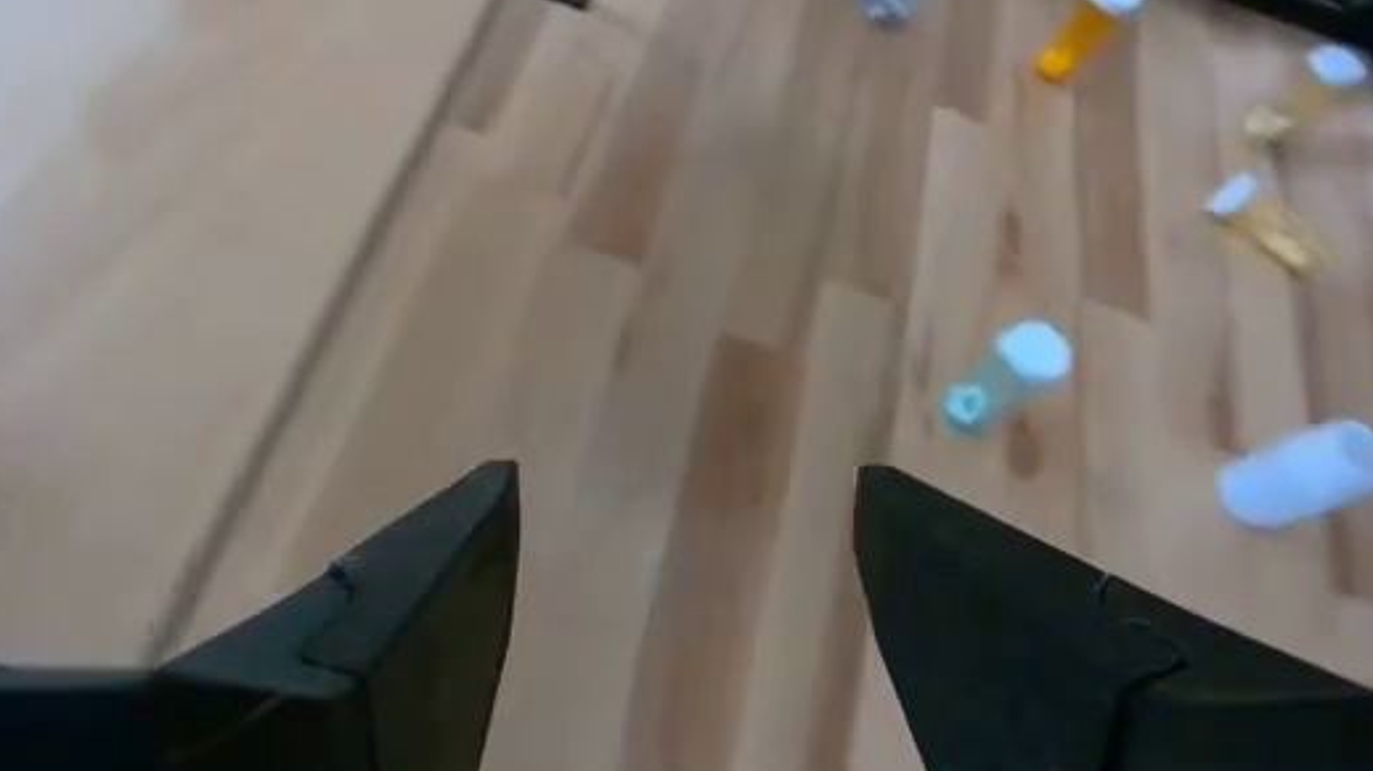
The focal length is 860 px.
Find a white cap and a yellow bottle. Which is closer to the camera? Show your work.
White cap: pixel (1035, 351), depth ≈ 35.0 cm
Yellow bottle: pixel (1111, 1), depth ≈ 47.8 cm
Depths: 35.0 < 47.8
Closer to the camera: white cap
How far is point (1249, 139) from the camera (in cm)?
53.7
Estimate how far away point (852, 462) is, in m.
0.382
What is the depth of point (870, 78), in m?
0.497
